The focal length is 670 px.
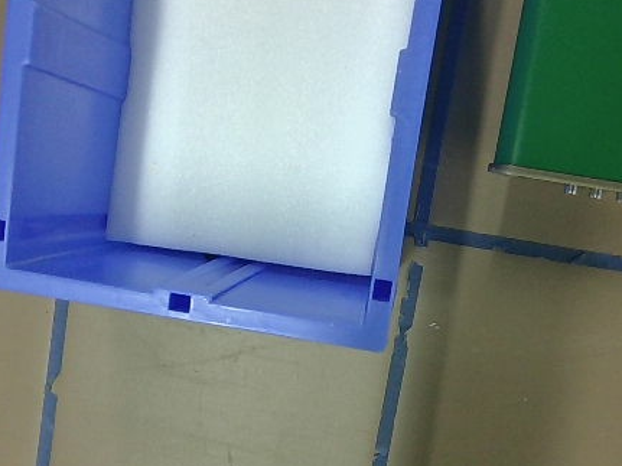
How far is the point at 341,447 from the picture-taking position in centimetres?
45.9

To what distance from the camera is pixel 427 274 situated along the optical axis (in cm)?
44.2

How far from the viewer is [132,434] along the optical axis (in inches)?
18.99

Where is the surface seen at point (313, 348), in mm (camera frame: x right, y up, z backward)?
(2, -80, -457)

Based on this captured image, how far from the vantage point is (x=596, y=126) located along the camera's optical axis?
353mm

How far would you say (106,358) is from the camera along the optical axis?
48.1 cm

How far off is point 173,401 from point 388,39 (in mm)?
286

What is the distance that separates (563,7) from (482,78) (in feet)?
0.269

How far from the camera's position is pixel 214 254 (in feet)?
1.440

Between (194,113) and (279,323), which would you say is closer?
(279,323)

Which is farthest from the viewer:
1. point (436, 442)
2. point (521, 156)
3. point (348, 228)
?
point (436, 442)

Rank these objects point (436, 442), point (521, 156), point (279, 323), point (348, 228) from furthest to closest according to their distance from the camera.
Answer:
point (436, 442)
point (348, 228)
point (521, 156)
point (279, 323)

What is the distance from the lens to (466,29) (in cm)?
42.8

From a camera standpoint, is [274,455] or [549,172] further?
[274,455]

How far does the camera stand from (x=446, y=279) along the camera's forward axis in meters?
0.440

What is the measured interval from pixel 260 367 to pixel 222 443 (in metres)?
0.063

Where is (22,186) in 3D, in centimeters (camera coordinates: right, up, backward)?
(-14.4, 2.3, -34.2)

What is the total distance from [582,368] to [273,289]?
8.51 inches

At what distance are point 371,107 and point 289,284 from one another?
11.9cm

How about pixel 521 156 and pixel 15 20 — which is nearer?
pixel 15 20

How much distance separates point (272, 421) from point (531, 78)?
282mm

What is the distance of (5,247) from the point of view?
1.100 ft

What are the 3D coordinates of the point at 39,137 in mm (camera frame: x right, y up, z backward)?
(-138, 48, -350)
